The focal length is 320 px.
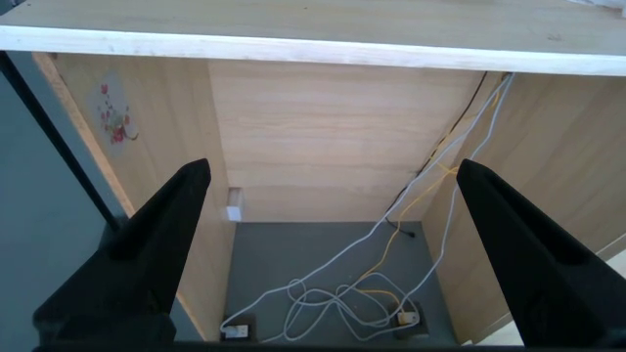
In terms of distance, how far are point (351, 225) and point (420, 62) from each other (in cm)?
119.1

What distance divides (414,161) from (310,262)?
53.7 centimetres

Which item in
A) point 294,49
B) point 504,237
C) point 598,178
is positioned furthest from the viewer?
point 598,178

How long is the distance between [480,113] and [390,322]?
74.6cm

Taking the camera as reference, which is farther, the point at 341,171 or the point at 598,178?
the point at 341,171

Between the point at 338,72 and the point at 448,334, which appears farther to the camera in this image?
the point at 448,334

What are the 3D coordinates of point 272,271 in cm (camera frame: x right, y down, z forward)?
(-15.9, 33.5, 121.4)

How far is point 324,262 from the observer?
125.0cm

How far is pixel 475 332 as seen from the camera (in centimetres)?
102.0

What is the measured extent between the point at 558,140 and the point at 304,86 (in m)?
0.622

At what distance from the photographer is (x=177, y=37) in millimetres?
186

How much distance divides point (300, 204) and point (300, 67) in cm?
57.5

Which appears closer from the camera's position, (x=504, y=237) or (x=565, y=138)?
(x=504, y=237)

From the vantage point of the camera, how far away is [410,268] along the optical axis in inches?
49.56

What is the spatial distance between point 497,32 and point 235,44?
187 mm

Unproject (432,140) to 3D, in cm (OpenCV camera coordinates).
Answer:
(38.5, -13.6, 106.0)

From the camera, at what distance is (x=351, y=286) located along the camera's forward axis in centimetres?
120.1

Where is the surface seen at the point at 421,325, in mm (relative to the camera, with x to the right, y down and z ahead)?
(371, 502, 1137)

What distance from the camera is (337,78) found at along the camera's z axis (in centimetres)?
87.8

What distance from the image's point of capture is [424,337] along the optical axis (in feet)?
3.664

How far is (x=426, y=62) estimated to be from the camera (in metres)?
0.202

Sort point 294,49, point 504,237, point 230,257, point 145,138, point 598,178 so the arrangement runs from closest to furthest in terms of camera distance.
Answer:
point 504,237 < point 294,49 < point 145,138 < point 598,178 < point 230,257

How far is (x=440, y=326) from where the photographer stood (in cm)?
114.4
